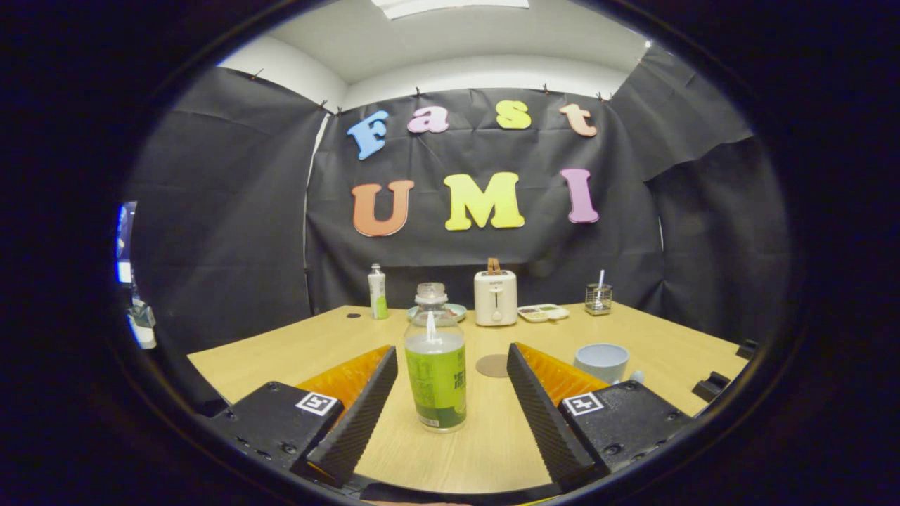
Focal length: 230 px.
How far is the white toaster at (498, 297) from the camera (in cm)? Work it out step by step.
Physical span: about 11.7 cm
Opposite edges: (474, 297), (517, 297)
Apparent span = 517 - 474 = 43 px
Distance = focal length * physical span / apparent span = 230 * 11.7 / 43 = 62.6 cm
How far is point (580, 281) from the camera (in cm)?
84.7
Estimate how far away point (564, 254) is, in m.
0.860
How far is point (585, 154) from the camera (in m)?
0.825
